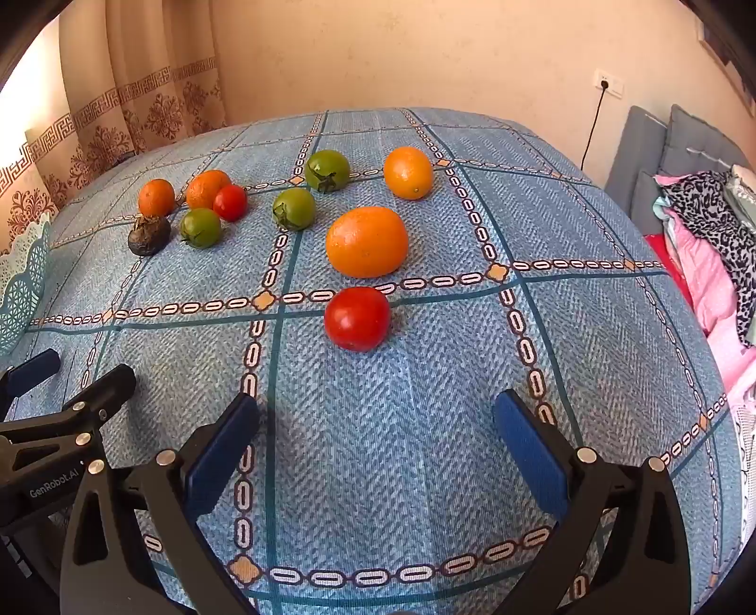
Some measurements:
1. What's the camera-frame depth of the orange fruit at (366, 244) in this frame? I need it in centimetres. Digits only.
13.1
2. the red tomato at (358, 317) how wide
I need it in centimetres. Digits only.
2.7
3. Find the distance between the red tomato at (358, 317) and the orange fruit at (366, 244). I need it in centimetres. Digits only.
3.8
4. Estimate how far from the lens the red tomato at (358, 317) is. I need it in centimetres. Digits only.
11.3
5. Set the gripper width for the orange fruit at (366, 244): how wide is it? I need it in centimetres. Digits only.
4.0
